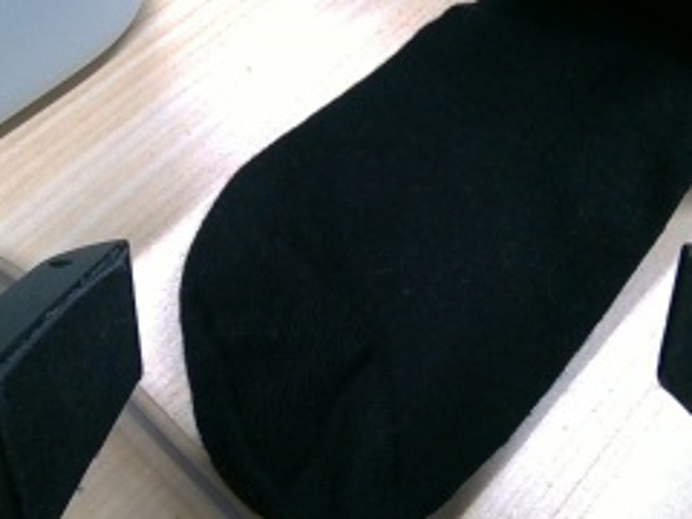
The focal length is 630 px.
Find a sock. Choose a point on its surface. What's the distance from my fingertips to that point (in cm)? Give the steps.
Where the fingertips would meet: pixel (413, 285), depth ~ 11.2 cm
Sock: pixel (428, 237), depth ~ 14.1 cm
Ahead = object depth - fingertip depth = 14.1 - 11.2 = 2.9 cm
Right of the fingertips ~ 0.6 cm
Down from the fingertips ~ -1.0 cm
Total distance = sqrt(ahead**2 + right**2 + down**2) = sqrt(2.9**2 + 0.6**2 + (-1.0)**2) = 3.1 cm
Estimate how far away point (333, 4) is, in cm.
16.8
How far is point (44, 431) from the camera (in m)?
0.07
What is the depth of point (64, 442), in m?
0.08
